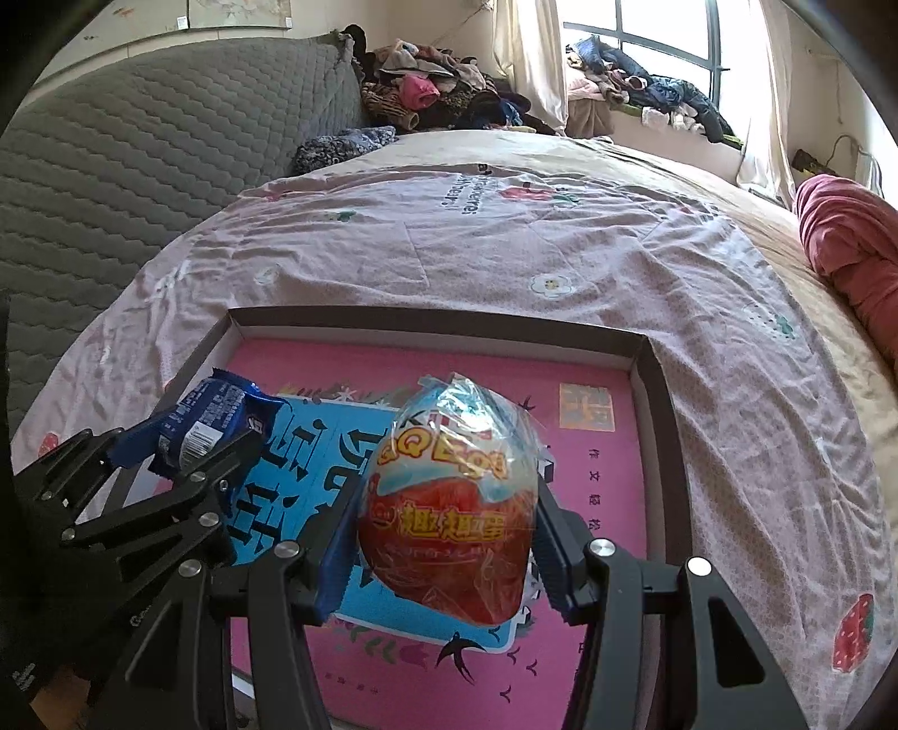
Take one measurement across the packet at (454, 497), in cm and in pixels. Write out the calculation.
True span: about 4.7 cm
Edges: (365, 484), (534, 510)
Span in pixels = sqrt((534 - 365)^2 + (510 - 484)^2) = 171 px
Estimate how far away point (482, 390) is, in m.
0.11
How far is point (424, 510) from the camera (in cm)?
8.0
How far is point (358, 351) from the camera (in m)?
0.23
